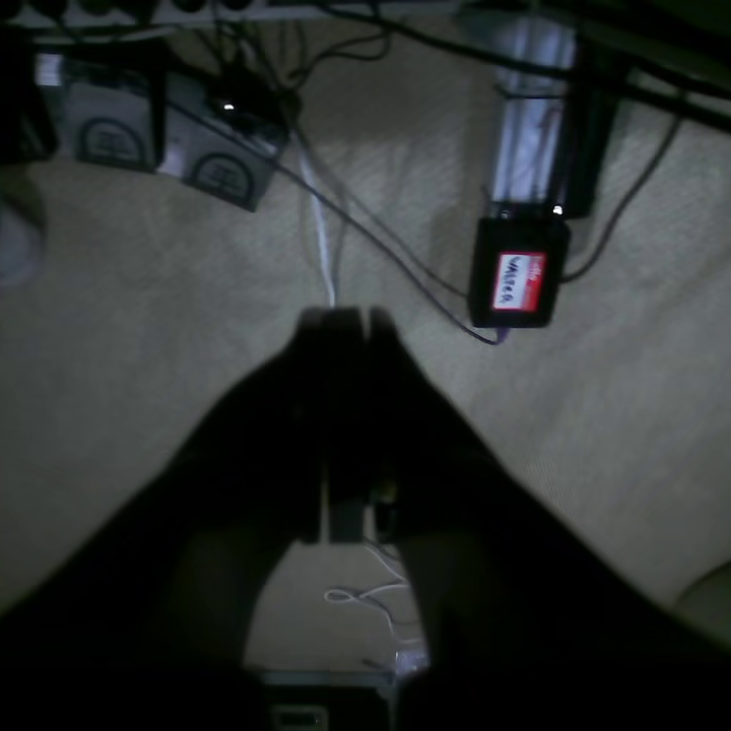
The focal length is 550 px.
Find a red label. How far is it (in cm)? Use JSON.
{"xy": [517, 278], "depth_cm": 63.1}
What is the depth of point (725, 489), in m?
0.873
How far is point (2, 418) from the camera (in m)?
0.846
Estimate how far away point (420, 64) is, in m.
0.558
